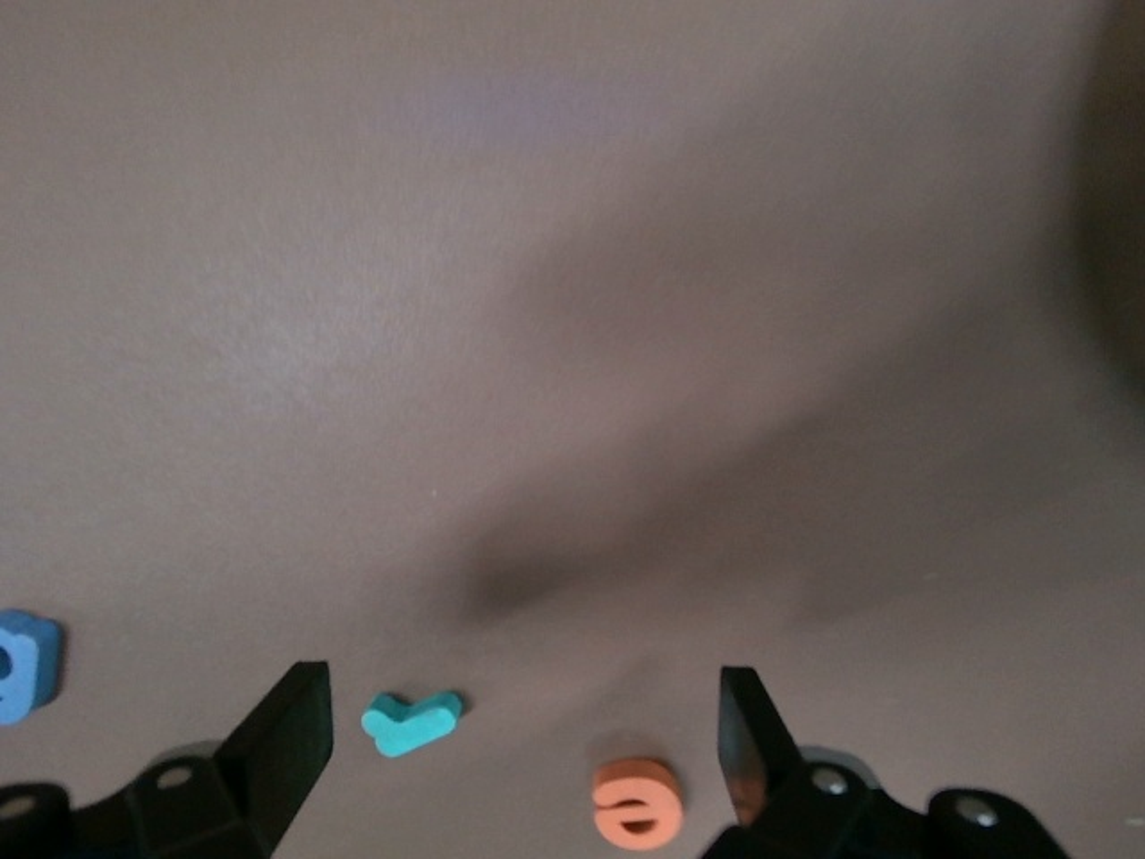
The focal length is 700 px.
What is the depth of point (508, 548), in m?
0.187
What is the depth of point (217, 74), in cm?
16.3
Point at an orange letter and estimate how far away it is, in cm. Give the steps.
Pixel: (634, 791)
Endpoints: (596, 804), (680, 804)
Span in pixels = 680 − 596 = 84 px
Physical span ≈ 2.4 cm
Depth = focal length × physical span / span in pixels = 700 × 2.4 / 84 = 20.0 cm
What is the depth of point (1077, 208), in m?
0.159
